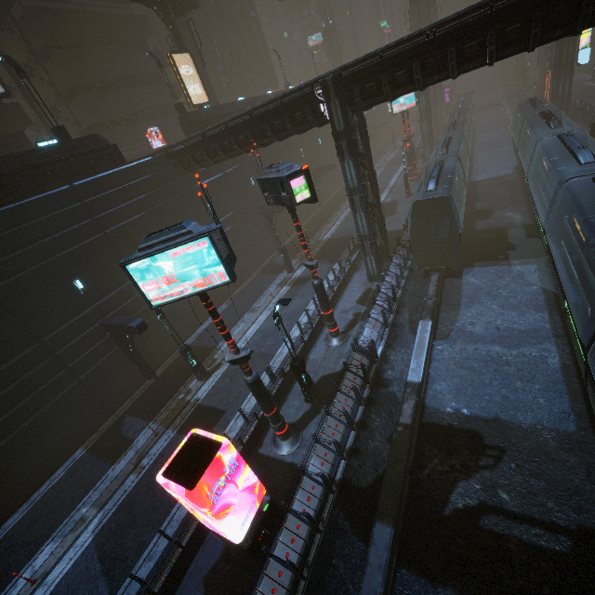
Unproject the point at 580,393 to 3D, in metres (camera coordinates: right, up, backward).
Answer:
(10.81, -3.67, -11.36)

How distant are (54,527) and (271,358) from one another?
11.9 m

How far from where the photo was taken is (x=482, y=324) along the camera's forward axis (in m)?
15.7

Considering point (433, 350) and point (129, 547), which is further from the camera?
point (433, 350)

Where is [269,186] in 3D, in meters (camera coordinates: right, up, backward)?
(-1.21, 4.74, -12.70)

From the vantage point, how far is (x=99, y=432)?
17.0 metres

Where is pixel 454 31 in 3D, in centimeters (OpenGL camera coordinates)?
(600, 1021, -1140)

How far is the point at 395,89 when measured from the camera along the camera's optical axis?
44.8ft

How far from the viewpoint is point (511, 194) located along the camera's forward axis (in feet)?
89.0

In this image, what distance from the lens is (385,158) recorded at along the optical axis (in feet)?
172

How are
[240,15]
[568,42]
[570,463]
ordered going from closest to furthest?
1. [570,463]
2. [568,42]
3. [240,15]

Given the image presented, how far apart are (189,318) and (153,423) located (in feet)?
27.9

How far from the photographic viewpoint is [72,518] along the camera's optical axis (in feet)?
42.2

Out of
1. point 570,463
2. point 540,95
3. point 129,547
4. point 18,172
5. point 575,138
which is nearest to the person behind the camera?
point 570,463

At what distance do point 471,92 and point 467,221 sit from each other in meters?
44.8

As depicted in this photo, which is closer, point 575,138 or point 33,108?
point 575,138

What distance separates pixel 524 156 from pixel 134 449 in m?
36.4

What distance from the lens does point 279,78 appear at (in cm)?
7812

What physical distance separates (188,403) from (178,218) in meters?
13.4

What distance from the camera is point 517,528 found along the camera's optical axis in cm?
886

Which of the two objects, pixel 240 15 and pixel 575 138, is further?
pixel 240 15

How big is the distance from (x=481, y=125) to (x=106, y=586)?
7198cm

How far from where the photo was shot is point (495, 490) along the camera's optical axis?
977 cm
